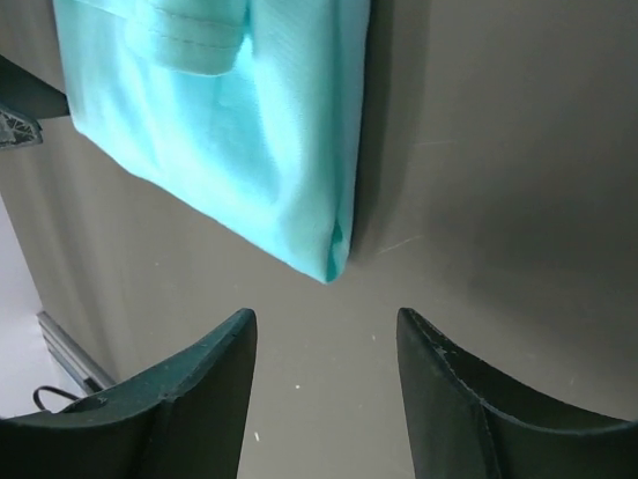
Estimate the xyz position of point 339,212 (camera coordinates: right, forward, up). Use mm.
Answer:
(7, 163, 10)

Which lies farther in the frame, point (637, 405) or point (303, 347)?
point (303, 347)

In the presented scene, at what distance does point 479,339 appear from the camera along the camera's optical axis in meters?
0.15

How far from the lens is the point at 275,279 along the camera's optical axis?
23.1 centimetres

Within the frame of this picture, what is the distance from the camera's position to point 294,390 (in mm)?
257

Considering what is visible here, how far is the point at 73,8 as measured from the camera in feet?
0.77

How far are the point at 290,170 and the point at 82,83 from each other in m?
0.17

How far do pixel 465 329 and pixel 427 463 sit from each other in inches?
2.60

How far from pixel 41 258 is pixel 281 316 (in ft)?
1.65

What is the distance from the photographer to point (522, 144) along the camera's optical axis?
123mm

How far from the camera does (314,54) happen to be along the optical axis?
133 millimetres

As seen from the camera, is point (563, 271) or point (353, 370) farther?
point (353, 370)

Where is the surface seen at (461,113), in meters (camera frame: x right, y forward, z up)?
(0.042, 0.133, 0.037)

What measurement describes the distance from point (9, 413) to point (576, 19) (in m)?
0.98

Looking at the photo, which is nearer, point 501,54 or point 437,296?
point 501,54

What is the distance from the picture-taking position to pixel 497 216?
135 mm

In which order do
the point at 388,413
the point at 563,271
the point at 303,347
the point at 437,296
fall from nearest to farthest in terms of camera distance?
the point at 563,271, the point at 437,296, the point at 388,413, the point at 303,347

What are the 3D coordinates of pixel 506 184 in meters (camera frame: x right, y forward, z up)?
(0.055, 0.130, 0.016)

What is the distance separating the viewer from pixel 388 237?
0.553ft

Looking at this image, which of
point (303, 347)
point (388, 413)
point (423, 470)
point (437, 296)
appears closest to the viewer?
point (423, 470)

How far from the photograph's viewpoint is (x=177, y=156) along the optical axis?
197 millimetres

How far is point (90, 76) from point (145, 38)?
117 millimetres

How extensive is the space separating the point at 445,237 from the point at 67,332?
0.66m
